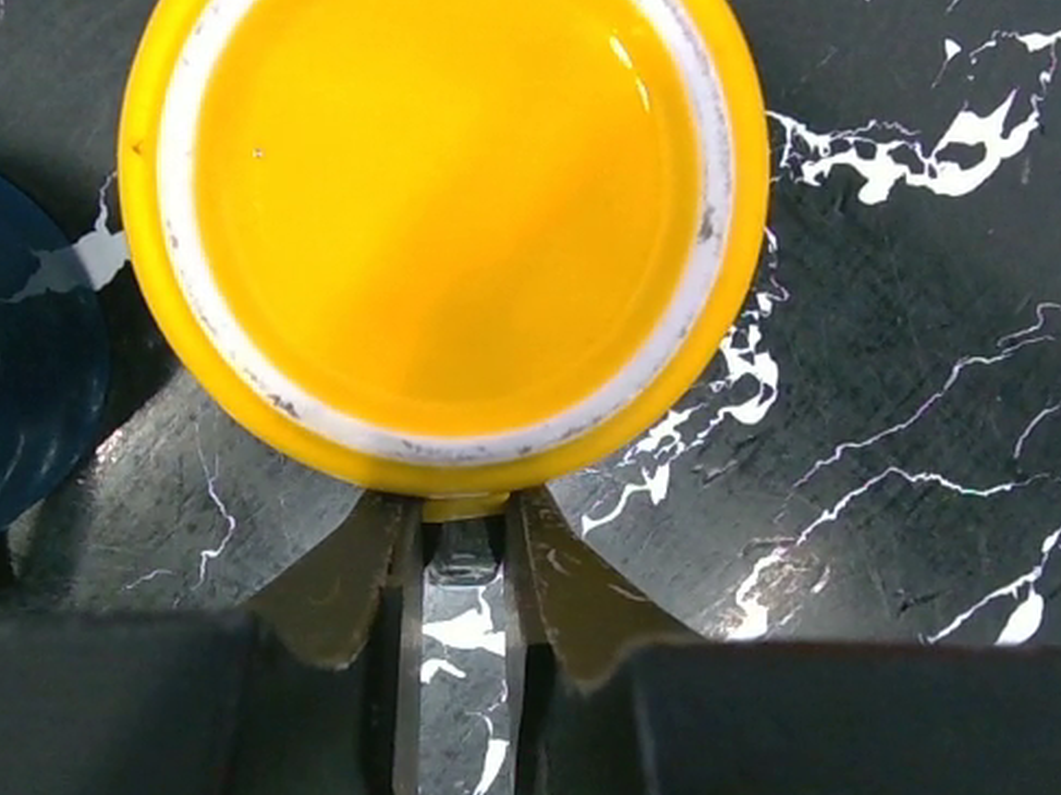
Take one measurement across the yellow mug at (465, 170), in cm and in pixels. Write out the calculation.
True span ≈ 7.9 cm
Endpoints: (120, 170), (767, 170)
Apparent span = 767 - 120 = 647 px
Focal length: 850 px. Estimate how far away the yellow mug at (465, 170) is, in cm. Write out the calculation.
Depth = focal length · true span / apparent span = 850 · 7.9 / 647 = 10.4 cm
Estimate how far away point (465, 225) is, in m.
0.107
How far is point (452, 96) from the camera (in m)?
0.104
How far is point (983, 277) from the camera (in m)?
0.196
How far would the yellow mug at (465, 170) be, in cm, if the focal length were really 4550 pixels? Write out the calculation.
Depth = focal length · true span / apparent span = 4550 · 7.9 / 647 = 55.6 cm
